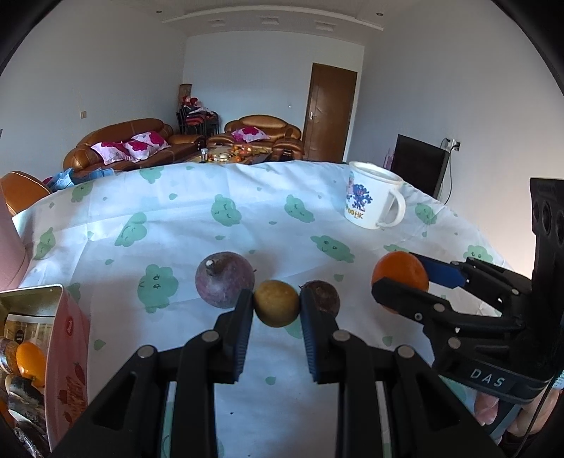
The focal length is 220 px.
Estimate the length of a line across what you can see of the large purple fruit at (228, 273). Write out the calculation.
Physical span: about 5.1 cm
Edges: (202, 299), (245, 258)
Span in pixels = sqrt((245 - 202)^2 + (299 - 258)^2) = 59 px
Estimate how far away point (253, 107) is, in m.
3.557
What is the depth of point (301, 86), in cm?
329.0
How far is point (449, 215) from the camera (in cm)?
33.6
